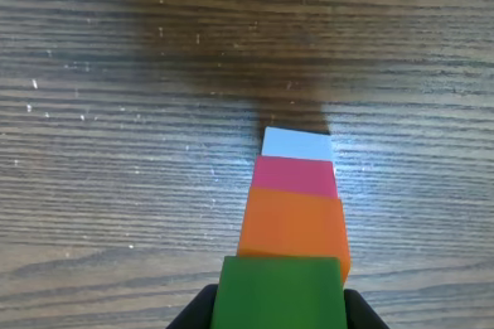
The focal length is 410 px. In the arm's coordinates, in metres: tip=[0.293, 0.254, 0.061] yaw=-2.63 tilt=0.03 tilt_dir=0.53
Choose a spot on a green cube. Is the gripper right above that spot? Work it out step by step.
Green cube: pixel (279, 309)
Where the gripper would land: (287, 165)
Offset right in the picture ~ 0.001 m
Offset up in the picture ~ 0.013 m, after correcting for the viewing angle (in raw pixels, the point is below the landing spot)
Picture right, in the arm's axes = (cos(yaw), sin(yaw)) = (cos(-2.63), sin(-2.63)) = (-0.872, -0.490)
Picture up, in the arm's axes = (-sin(yaw), cos(yaw)) = (0.490, -0.872)
Move = offset right * picture right + offset up * picture up = 0.001 * (-0.872, -0.490) + 0.013 * (0.490, -0.872) = (0.005, -0.012) m
Target = tip + move = (0.293, 0.254) + (0.005, -0.012) = (0.298, 0.242) m
Length of the move = sqrt(0.005**2 + (-0.012)**2) = 0.013 m
Lined up (within 0.02 m)? 0.013 < 0.02, so yes
